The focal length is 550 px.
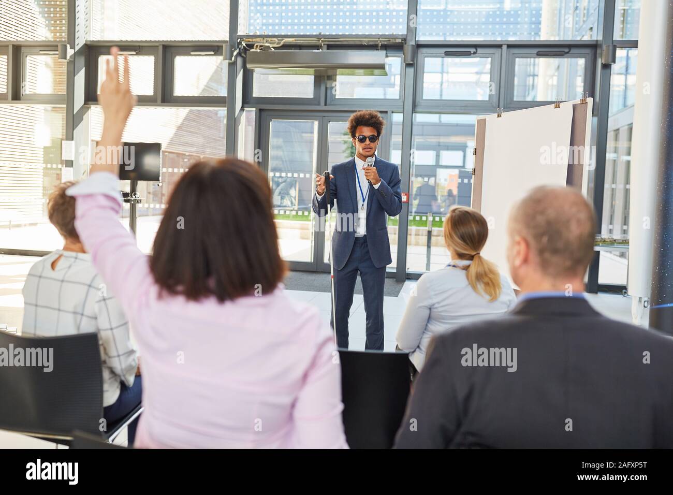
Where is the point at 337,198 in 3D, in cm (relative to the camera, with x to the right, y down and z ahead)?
(1, -32, 363)

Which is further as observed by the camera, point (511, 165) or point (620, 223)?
point (620, 223)

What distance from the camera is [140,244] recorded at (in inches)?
322

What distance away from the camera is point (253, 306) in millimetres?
1021

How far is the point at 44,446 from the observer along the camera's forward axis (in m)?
1.82

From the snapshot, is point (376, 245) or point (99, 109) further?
point (99, 109)

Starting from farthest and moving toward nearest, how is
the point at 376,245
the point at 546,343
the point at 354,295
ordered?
the point at 354,295 → the point at 376,245 → the point at 546,343

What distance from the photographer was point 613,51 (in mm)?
6508

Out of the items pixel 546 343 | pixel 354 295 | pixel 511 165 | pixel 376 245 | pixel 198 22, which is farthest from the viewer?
pixel 198 22

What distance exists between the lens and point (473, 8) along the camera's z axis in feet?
23.6

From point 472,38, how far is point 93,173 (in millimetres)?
6838

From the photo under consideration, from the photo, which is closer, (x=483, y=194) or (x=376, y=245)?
(x=376, y=245)

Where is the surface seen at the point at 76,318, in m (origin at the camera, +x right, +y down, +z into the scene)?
(-0.89, 0.24, 1.89)

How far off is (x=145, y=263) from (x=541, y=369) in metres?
0.81

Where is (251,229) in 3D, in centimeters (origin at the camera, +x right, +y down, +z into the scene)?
(-16, -3, 102)

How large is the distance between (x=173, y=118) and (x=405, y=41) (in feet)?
11.5

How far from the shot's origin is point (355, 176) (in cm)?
361

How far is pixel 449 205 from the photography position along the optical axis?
762 cm

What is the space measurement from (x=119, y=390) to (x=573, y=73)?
6694 millimetres

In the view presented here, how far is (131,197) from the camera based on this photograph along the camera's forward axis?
19.0 feet

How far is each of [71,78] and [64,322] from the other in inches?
285

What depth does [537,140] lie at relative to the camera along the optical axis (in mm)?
4387

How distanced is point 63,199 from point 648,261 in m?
2.87
